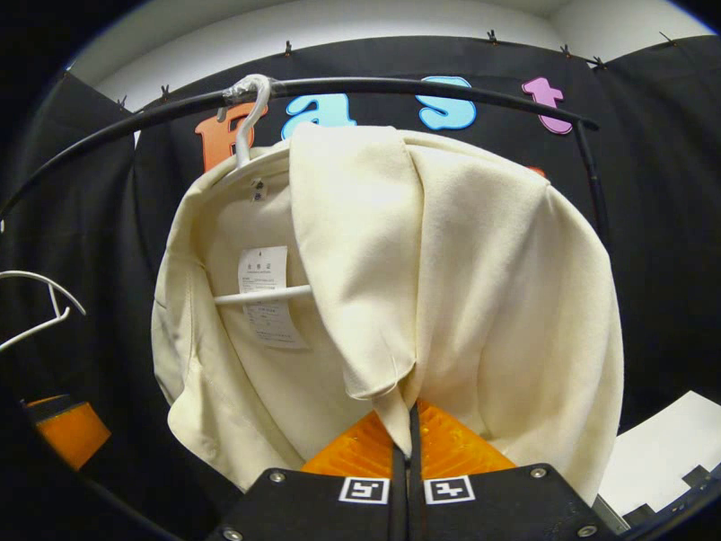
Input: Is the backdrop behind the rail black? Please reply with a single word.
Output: Yes
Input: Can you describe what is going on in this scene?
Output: A robot gripper with orange fingers is holding the edge of a cream piece of clothing that hangs from a white hanger on a dark rail. Behind it are black curtains decorated with colorful letters, and part of another white hanger shows at the left.
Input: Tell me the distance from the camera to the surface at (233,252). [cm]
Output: Roughly 22.5cm
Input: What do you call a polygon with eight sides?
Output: An octagon
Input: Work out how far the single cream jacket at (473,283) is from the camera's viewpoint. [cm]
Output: Roughly 12.6cm
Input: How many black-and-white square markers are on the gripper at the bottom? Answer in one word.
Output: Two
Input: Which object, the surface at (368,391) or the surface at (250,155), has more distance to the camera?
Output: The surface at (250,155)
